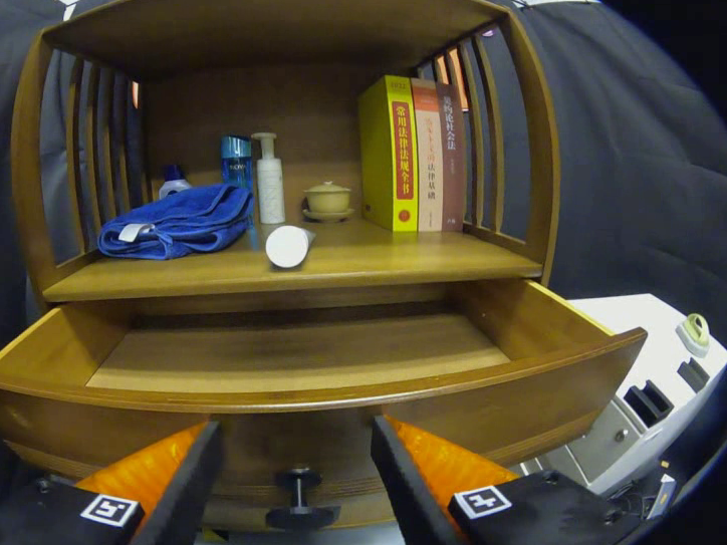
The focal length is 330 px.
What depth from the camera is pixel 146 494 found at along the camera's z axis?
62mm

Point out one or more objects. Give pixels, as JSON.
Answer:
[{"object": "knob", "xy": [300, 497]}]

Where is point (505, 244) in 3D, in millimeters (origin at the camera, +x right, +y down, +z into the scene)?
(185, -44, 397)

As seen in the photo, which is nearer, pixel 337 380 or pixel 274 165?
pixel 337 380

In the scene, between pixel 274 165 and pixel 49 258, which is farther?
pixel 274 165

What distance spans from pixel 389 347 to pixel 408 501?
1.016 feet

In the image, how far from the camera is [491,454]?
0.174 m

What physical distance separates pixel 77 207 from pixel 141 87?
0.391 metres

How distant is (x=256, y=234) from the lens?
1.507ft

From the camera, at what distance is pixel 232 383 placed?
0.303 m

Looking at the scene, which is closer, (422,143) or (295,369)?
(295,369)

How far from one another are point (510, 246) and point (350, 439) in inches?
13.31

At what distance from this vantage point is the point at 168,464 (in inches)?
3.33

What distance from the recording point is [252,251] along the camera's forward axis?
1.176 ft

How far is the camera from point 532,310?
1.050 feet

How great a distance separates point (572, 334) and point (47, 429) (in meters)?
0.413

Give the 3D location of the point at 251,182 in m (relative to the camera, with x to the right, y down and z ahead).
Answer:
(-0.188, -0.185, 0.532)

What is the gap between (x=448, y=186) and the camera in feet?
1.581
